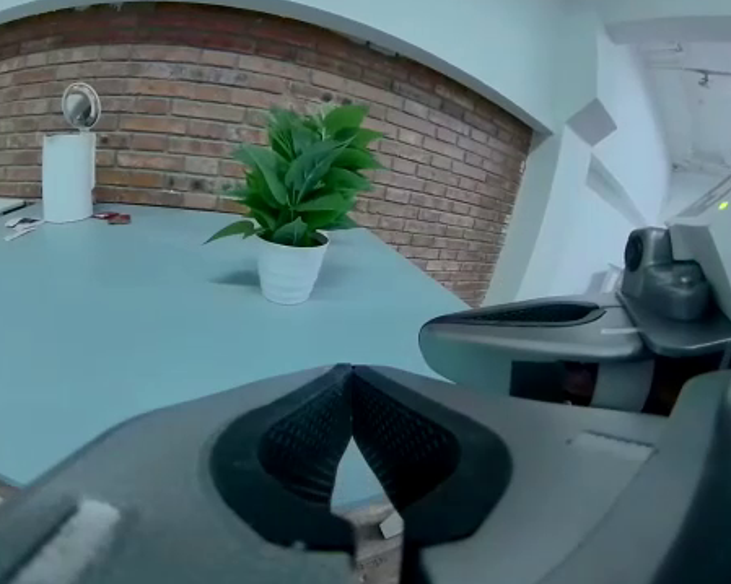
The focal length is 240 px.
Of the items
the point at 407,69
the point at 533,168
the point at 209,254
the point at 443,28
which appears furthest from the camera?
the point at 533,168

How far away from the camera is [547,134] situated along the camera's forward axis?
0.924 m

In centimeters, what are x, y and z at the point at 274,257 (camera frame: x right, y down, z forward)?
(-11.5, -4.1, 29.6)

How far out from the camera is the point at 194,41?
1.269ft

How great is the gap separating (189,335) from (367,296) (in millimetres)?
269

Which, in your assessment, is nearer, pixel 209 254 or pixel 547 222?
pixel 209 254

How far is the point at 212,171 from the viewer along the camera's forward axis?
2.005ft

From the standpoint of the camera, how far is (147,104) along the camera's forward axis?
16.92 inches

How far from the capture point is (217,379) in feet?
0.676

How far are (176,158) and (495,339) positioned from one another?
87.1 cm

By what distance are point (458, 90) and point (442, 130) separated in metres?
0.196

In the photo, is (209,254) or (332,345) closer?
(332,345)

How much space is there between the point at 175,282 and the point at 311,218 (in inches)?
9.24

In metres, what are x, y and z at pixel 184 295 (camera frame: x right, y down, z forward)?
(-0.246, 0.012, 0.291)

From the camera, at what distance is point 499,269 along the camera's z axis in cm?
129.9

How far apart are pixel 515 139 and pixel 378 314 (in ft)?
4.001

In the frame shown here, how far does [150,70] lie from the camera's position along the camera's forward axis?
37.9 cm

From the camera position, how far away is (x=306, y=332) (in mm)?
302

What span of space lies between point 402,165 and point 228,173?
0.617m

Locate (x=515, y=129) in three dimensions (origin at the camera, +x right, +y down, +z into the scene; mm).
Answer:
(759, -764, 951)

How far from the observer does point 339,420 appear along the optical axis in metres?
0.099

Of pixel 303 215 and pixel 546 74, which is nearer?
pixel 303 215

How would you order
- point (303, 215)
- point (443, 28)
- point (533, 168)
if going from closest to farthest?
point (303, 215)
point (443, 28)
point (533, 168)
